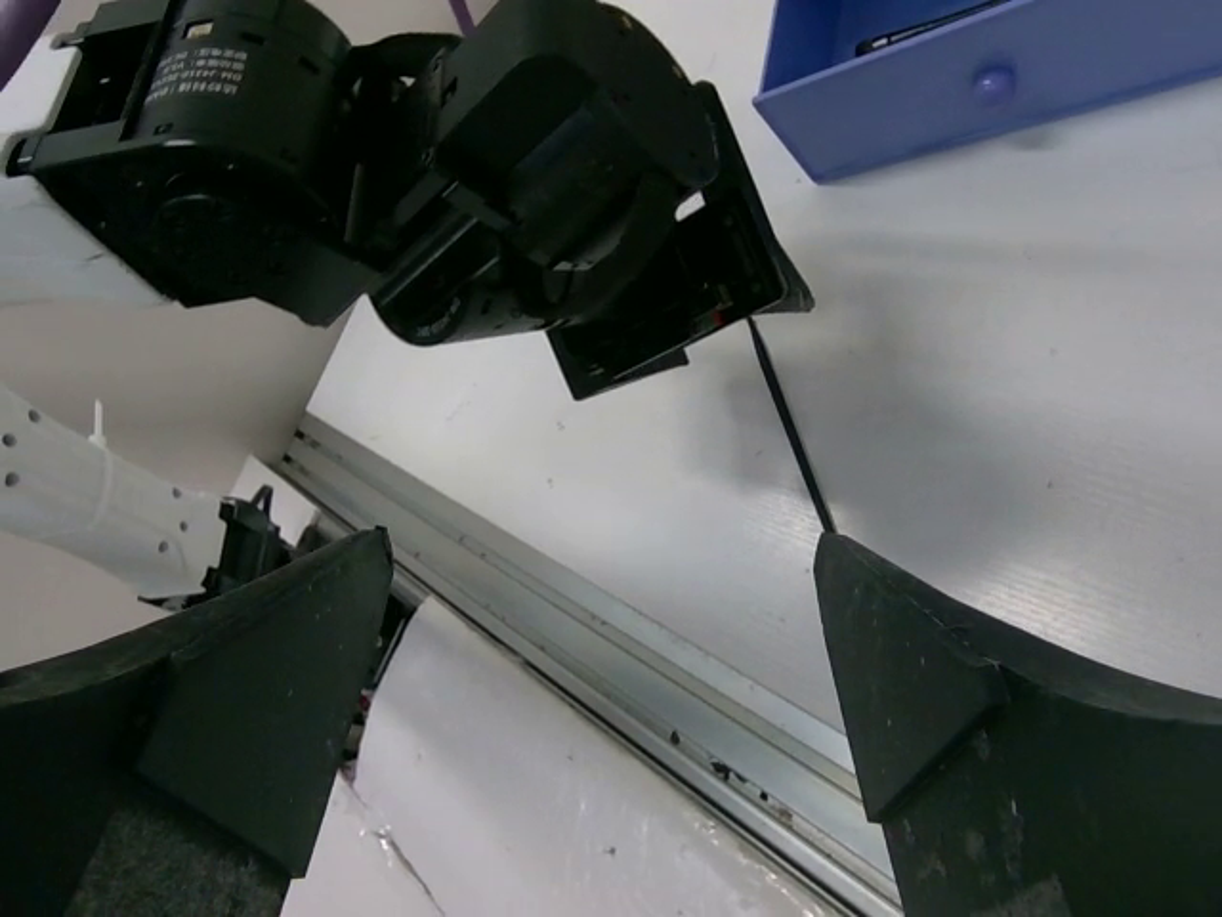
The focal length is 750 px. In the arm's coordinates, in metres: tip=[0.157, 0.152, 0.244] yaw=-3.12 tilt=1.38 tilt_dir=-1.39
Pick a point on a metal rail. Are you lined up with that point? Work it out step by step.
Metal rail: at (631, 640)
Going straight down, the gripper lands at: (966, 688)
Offset right in the picture ≈ -0.183 m
Offset up in the picture ≈ 0.044 m
Picture right, in the arm's axes = (cos(yaw), sin(yaw)) = (cos(-3.12), sin(-3.12)) = (-1.000, -0.022)
Picture up, in the arm's axes = (-sin(yaw), cos(yaw)) = (0.022, -1.000)
Move = offset right × picture right + offset up × picture up = -0.183 × (-1.000, -0.022) + 0.044 × (0.022, -1.000) = (0.184, -0.040) m
Target = tip + move = (0.157, 0.152) + (0.184, -0.040) = (0.341, 0.112) m
Length of the move = √(0.184² + (-0.040)²) = 0.188 m
Lined up (within 0.02 m)? 0.188 ≥ 0.02, so no
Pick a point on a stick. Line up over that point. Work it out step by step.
Stick: at (789, 430)
Going straight down, the gripper lands at: (966, 688)
Offset right in the picture ≈ -0.065 m
Offset up in the picture ≈ 0.139 m
Picture right, in the arm's axes = (cos(yaw), sin(yaw)) = (cos(-3.12), sin(-3.12)) = (-1.000, -0.022)
Picture up, in the arm's axes = (-sin(yaw), cos(yaw)) = (0.022, -1.000)
Move = offset right × picture right + offset up × picture up = -0.065 × (-1.000, -0.022) + 0.139 × (0.022, -1.000) = (0.068, -0.138) m
Target = tip + move = (0.157, 0.152) + (0.068, -0.138) = (0.225, 0.014) m
Length of the move = √(0.068² + (-0.138)²) = 0.154 m
Lined up before moving (within 0.02 m)? 0.154 ≥ 0.02, so no
